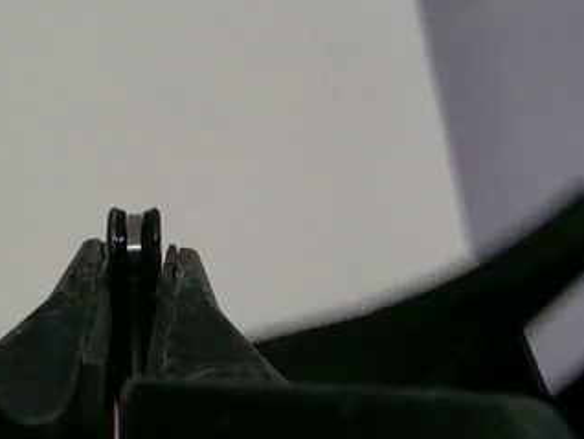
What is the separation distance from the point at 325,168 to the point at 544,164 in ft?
1.013

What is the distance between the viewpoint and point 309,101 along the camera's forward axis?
55.0cm

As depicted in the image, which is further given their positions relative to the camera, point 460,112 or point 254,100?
point 460,112

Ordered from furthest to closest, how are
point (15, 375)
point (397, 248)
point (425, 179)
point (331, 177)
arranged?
point (425, 179), point (397, 248), point (331, 177), point (15, 375)

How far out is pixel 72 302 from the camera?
10.5 centimetres

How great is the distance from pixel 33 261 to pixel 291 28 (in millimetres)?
286

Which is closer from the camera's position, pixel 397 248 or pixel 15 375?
pixel 15 375

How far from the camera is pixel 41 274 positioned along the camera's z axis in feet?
1.176

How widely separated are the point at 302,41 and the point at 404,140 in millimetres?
142

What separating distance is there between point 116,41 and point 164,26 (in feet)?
0.139

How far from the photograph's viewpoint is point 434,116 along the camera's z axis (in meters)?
0.691

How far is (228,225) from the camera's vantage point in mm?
467

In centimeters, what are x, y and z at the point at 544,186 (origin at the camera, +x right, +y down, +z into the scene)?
(24.9, -3.4, 76.9)

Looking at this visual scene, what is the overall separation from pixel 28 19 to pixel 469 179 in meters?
0.491

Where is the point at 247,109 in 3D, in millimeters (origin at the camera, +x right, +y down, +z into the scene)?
(-31, -76, 496)

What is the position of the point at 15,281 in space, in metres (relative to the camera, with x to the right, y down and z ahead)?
(-0.138, 0.032, 0.346)

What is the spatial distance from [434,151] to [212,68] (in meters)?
0.275

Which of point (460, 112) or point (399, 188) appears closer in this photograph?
point (399, 188)

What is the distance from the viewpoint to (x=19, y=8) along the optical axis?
367 millimetres

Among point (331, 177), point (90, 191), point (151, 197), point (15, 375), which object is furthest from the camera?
point (331, 177)

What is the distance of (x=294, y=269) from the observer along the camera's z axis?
0.509 m

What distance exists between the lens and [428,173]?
665 millimetres

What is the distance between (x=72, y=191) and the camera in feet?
1.243
